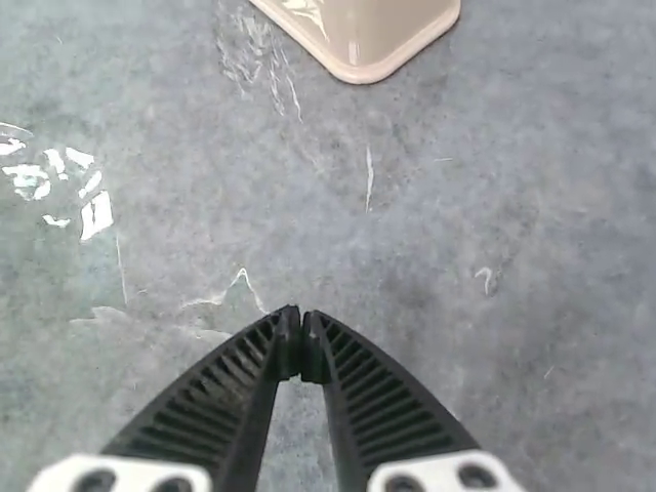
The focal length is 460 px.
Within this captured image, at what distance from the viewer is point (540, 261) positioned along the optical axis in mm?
170

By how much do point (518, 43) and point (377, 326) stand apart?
0.14 metres

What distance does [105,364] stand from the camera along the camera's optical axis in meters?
0.18

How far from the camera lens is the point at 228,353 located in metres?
0.11

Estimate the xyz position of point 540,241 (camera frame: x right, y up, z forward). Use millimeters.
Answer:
(80, 0, 172)

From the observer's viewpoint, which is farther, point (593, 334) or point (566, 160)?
point (566, 160)

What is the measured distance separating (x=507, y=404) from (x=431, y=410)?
8.0 cm

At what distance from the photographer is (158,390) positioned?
171 millimetres

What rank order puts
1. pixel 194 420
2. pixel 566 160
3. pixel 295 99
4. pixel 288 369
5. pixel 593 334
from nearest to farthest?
pixel 194 420 → pixel 288 369 → pixel 593 334 → pixel 566 160 → pixel 295 99

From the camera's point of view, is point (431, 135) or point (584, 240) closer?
point (584, 240)

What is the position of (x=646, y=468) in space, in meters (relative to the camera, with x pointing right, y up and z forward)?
(0.100, -0.071, 0.142)

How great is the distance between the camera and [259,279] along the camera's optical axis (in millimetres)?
181

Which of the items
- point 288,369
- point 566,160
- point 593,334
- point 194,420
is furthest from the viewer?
point 566,160

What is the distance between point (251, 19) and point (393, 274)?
0.15 meters

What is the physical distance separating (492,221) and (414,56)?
0.09 metres

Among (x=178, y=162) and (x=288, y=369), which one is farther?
(x=178, y=162)

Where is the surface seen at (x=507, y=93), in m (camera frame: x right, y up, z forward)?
(0.078, 0.062, 0.197)

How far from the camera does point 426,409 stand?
0.293ft

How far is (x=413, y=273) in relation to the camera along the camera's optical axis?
0.17 metres

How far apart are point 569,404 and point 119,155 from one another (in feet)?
0.67

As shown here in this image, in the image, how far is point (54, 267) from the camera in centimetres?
19.5

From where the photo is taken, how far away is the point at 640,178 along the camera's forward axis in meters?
0.18

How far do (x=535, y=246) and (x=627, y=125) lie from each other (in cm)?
6.5
